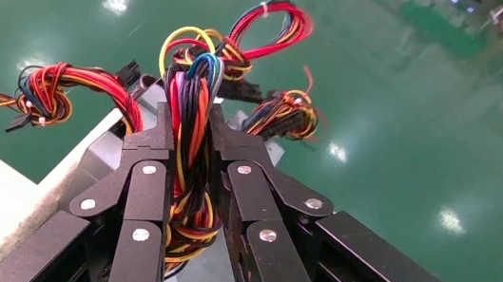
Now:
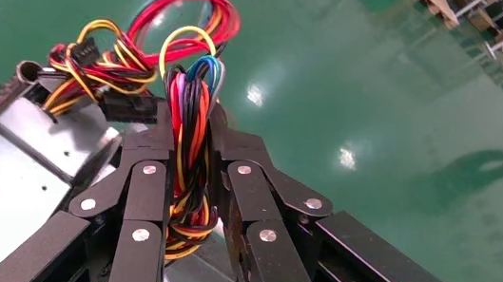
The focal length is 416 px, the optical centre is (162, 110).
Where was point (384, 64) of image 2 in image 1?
[481, 110]
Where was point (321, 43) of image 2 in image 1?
[405, 91]
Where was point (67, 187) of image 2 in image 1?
hidden
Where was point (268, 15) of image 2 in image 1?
[345, 66]
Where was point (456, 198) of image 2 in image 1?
out of view
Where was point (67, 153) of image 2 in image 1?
hidden
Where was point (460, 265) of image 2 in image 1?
out of view
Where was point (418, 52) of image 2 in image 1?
out of view
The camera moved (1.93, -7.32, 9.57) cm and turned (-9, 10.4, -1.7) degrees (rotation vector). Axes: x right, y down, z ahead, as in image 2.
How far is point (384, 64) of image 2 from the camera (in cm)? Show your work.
Same point in image 1: (481, 110)
Lens distortion: small
Corrected for the turn = (481, 110) rotated by (9, -10.4, 1.7) degrees = (378, 55)
Parallax in y = 55 - 64 = -9 px, too small to triangulate
Estimated depth: about 329.7 cm
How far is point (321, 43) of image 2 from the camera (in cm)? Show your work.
Same point in image 1: (405, 91)
Lens distortion: small
Corrected for the turn = (405, 91) rotated by (9, -10.4, 1.7) degrees = (317, 34)
Parallax in y = 34 - 43 = -9 px, too small to triangulate
Estimated depth: about 292.4 cm
